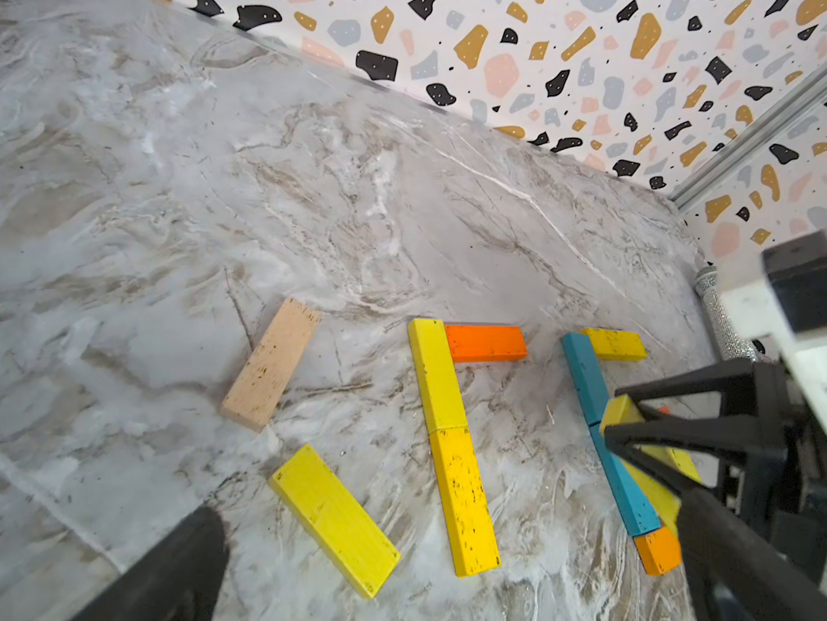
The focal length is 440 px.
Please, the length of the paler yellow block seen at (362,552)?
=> 8.8 cm
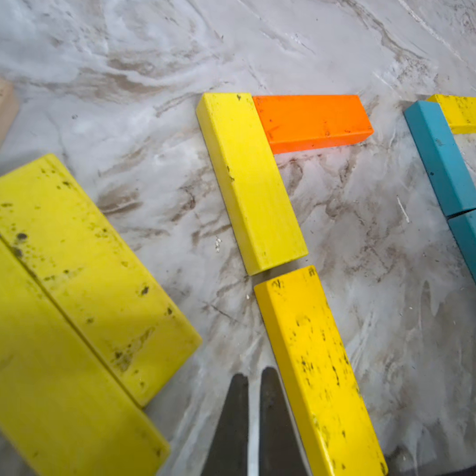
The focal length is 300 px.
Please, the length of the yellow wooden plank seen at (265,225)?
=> 8.7 cm
